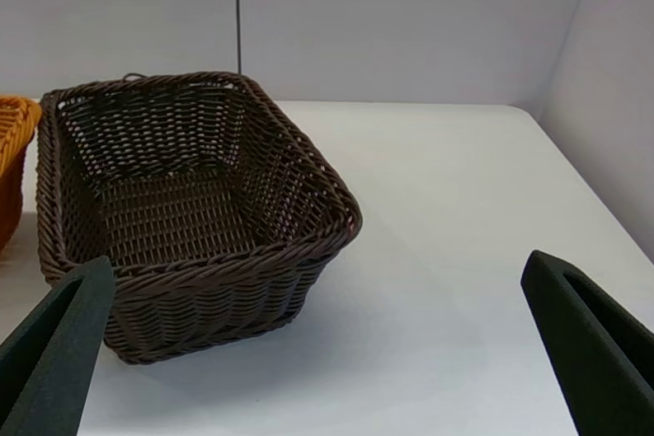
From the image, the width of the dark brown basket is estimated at 0.20 metres.
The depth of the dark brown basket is 0.54 metres.
